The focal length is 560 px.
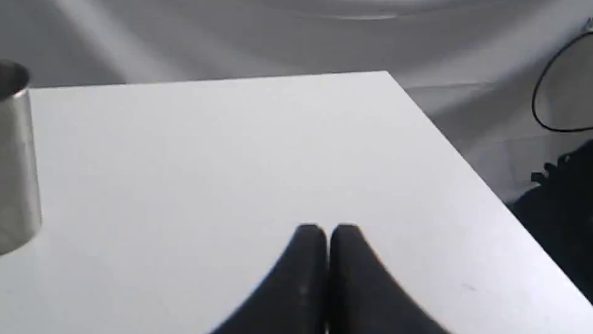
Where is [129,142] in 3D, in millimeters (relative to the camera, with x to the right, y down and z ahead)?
(-168, -25, 571)

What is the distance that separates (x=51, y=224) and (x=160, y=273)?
0.350 ft

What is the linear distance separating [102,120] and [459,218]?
1.260 ft

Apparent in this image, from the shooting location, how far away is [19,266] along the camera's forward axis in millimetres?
410

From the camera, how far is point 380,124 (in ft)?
2.171

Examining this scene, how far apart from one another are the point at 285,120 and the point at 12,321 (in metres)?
0.359

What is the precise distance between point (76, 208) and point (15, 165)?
3.16 inches

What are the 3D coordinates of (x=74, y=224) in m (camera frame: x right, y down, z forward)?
(-0.176, 0.046, 0.455)

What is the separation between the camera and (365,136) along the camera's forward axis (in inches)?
24.79

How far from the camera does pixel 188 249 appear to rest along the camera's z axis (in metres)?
0.440

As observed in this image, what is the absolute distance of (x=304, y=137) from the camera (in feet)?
2.015

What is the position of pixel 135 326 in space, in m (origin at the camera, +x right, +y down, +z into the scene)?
(-0.103, 0.103, 0.370)

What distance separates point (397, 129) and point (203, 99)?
0.236 metres

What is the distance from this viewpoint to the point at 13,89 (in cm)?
41.9

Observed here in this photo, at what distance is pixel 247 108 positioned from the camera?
66.7 centimetres

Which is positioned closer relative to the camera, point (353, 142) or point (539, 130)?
point (353, 142)

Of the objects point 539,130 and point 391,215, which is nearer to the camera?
point 391,215

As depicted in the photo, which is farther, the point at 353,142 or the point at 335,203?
the point at 353,142

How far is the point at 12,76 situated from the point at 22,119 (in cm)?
4.6

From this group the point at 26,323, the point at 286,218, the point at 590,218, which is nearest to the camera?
the point at 26,323

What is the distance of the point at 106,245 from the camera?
43.6 cm

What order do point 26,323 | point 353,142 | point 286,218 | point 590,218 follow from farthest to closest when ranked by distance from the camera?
1. point 590,218
2. point 353,142
3. point 286,218
4. point 26,323

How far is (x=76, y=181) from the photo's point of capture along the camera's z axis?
0.506 metres
